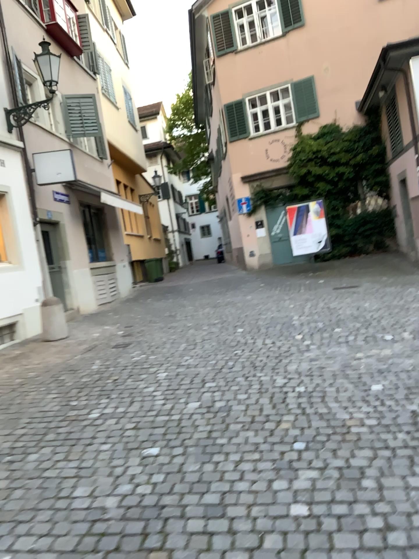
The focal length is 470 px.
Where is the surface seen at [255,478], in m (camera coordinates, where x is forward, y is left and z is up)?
(2.52, -0.25, -1.11)

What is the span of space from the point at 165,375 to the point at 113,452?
1515 millimetres

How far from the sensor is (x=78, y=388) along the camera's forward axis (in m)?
4.37

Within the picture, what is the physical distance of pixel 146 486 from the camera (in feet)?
8.38

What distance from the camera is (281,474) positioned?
2537mm

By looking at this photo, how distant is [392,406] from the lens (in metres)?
3.31

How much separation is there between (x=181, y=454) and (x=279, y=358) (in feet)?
6.69

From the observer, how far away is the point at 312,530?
206 centimetres

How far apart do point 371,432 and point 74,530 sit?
1.82 meters

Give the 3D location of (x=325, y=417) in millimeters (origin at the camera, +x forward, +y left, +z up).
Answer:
(3223, -808, -994)

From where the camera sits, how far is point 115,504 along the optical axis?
242cm

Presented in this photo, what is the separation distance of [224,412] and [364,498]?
4.50 feet

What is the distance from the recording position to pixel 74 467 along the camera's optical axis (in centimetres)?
286

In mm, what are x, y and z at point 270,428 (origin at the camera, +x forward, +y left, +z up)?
(3127, -417, -1038)

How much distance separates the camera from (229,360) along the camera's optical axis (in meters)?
4.79

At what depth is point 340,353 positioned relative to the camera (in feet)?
15.4
